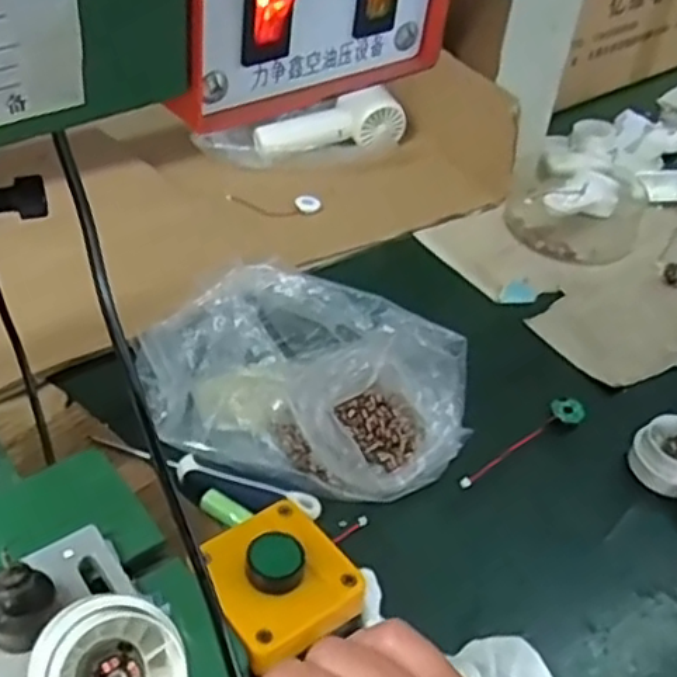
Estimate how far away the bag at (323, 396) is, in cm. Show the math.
Edge pixels: (143, 334), (470, 435)
Actual span ≈ 22.4 cm
Span in pixels = √((470 − 143)² + (435 − 334)²) = 342 px
Focal length ≈ 830 px
Distance = focal length × actual span ÷ span in pixels = 830 × 22.4 ÷ 342 = 54.4 cm
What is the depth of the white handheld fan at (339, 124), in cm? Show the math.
Edge pixels: (254, 147), (404, 110)
Actual span ≈ 15.4 cm
Span in pixels = √((404 − 254)² + (147 − 110)²) = 154 px
Distance = focal length × actual span ÷ span in pixels = 830 × 15.4 ÷ 154 = 83.0 cm
